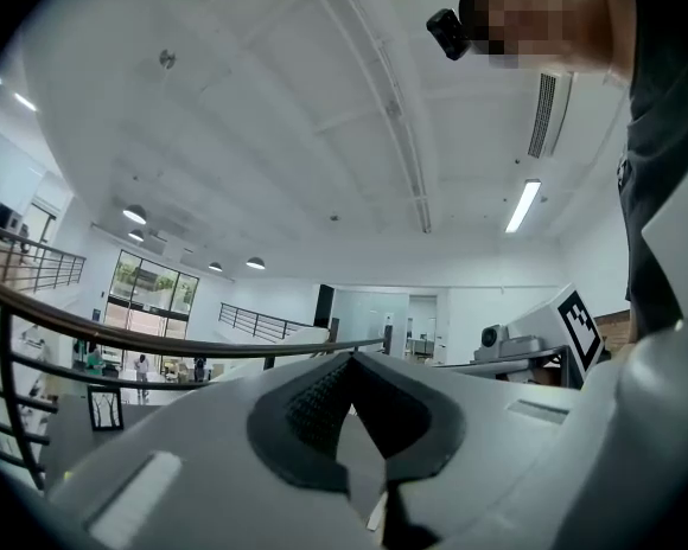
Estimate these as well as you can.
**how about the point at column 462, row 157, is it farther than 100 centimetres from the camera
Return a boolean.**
true

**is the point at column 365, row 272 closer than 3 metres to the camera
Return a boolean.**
false

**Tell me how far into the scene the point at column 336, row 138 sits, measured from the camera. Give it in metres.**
The depth is 2.179 metres.

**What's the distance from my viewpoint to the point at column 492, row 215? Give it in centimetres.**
Maybe 276.9 centimetres.

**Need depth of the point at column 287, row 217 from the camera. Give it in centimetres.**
Approximately 432.9 centimetres.

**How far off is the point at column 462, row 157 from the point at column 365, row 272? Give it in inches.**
Around 117.7 inches.

